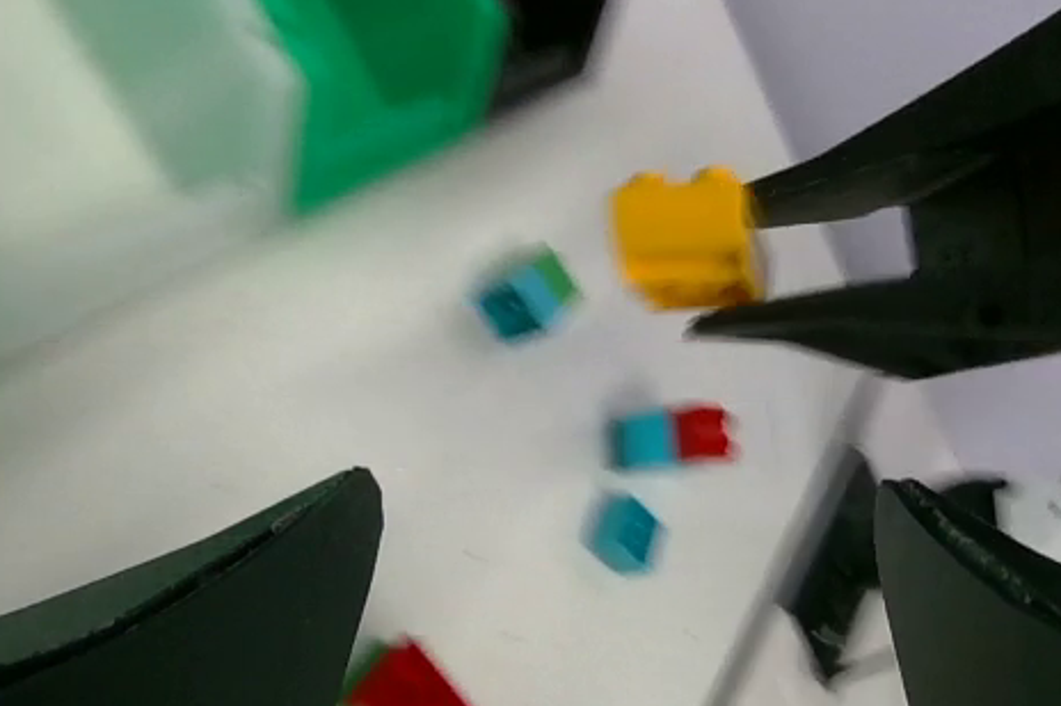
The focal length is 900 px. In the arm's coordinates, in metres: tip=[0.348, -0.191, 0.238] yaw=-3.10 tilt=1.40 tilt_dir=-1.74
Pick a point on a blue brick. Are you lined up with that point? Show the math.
Blue brick: at (625, 533)
Spot straight below the gripper: (81, 616)
Offset right in the image ≈ 0.242 m
Offset up in the image ≈ 0.077 m
Image right, in the arm's axes = (cos(yaw), sin(yaw)) = (cos(-3.10), sin(-3.10)) = (-0.999, -0.042)
Image up, in the arm's axes = (-sin(yaw), cos(yaw)) = (0.042, -0.999)
Move = offset right × image right + offset up × image up = 0.242 × (-0.999, -0.042) + 0.077 × (0.042, -0.999) = (-0.239, -0.087) m
Target = tip + move = (0.348, -0.191) + (-0.239, -0.087) = (0.109, -0.278) m
Distance to move = √((-0.239)² + (-0.087)²) = 0.254 m
Lined up (within 0.02 m)? 0.254 ≥ 0.02, so no
